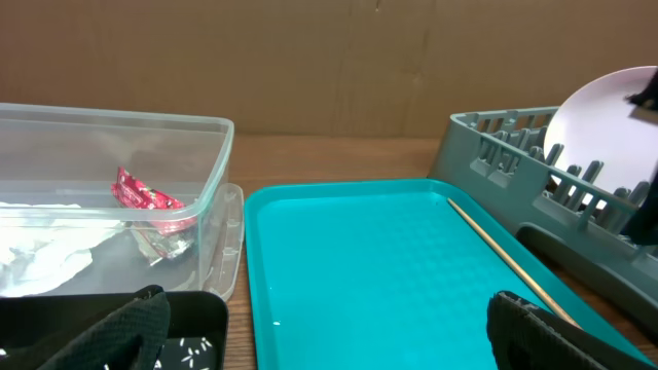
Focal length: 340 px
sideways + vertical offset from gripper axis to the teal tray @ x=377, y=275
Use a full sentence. The sideways and vertical offset from the gripper's axis to the teal tray @ x=377, y=275 is 5 centimetres right and 15 centimetres down.
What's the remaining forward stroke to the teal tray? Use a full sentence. Ignoring sideways offset, the teal tray is ahead of the fingertips along the gripper's pointing direction by 19 centimetres.
